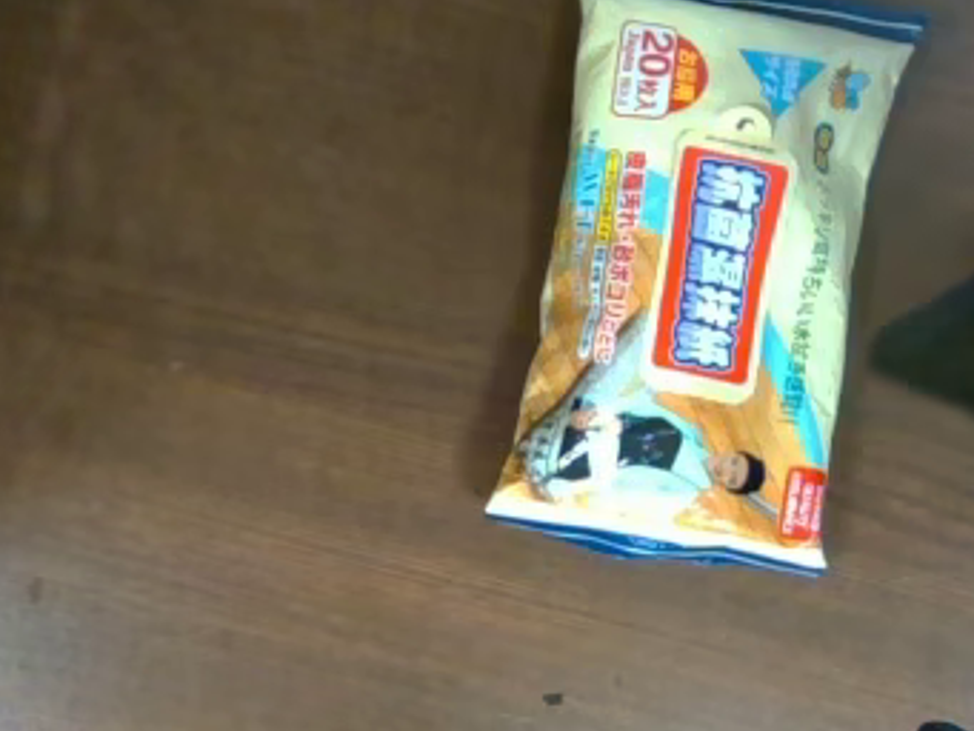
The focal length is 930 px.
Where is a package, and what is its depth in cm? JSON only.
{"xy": [732, 95], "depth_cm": 35.0}
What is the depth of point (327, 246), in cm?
37.8
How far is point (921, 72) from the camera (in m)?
0.387
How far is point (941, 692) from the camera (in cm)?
38.9
